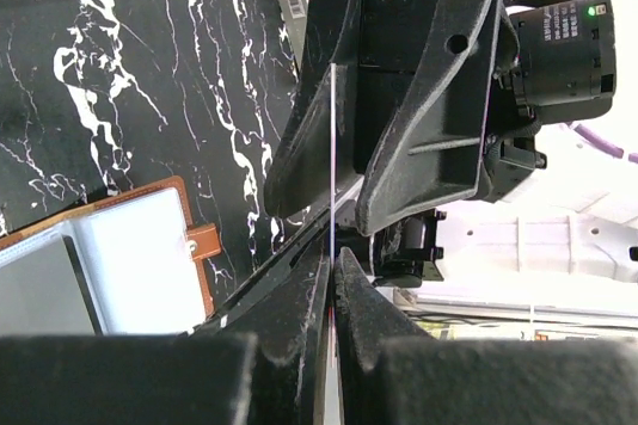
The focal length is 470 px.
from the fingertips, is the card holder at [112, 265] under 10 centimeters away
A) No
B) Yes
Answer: A
